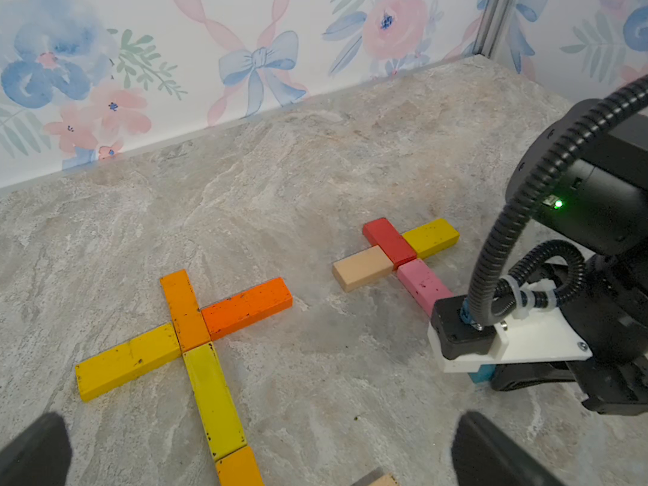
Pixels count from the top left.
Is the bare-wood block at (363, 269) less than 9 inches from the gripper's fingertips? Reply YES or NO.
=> NO.
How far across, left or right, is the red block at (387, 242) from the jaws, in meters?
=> Maybe 0.139 meters to the right.
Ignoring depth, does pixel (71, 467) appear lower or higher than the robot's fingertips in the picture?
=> In the picture, pixel (71, 467) appears lower than the robot's fingertips.
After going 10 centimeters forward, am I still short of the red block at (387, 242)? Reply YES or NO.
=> YES.
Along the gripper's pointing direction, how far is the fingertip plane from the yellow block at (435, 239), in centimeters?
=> Approx. 32.5 centimeters.
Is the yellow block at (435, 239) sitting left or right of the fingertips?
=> The yellow block at (435, 239)? right.
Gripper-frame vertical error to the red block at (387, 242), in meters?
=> The TCP, moving up or down in the tool frame to center on the red block at (387, 242), needs to go 0.160 meters down.
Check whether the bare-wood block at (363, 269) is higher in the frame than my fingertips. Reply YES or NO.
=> YES.
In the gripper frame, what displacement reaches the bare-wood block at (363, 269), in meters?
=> Go 0.106 meters to the right, 0.170 meters down and 0.289 meters forward.
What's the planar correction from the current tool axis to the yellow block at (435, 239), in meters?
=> The alignment correction needed for the yellow block at (435, 239) in the tool frame is 0.194 meters to the right and 0.158 meters down.
